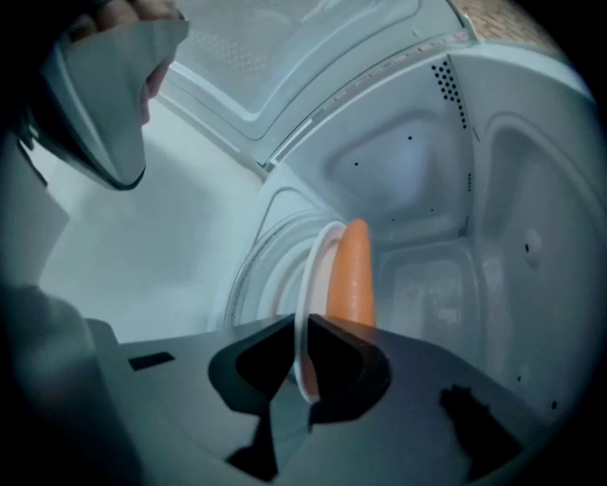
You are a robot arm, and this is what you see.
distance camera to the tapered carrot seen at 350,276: 11.8 centimeters.
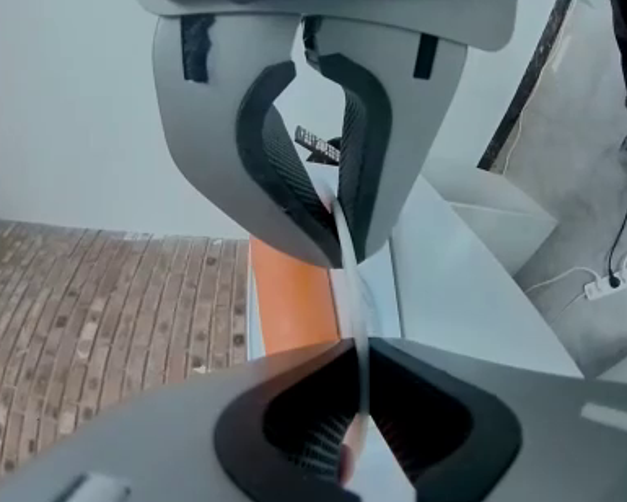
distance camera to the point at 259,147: 8.9 centimeters.
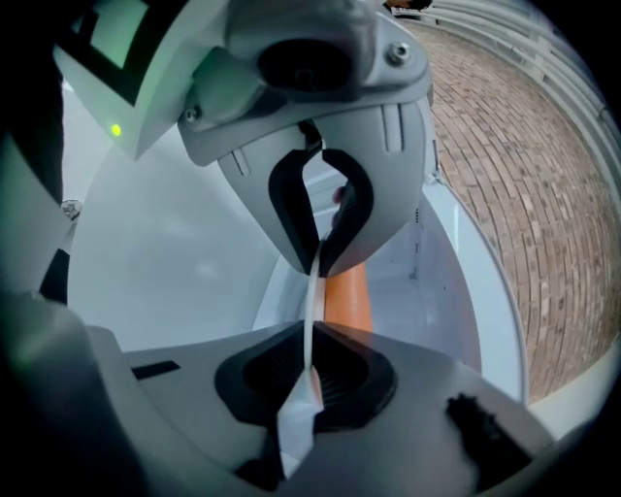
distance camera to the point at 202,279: 12.4 centimeters.
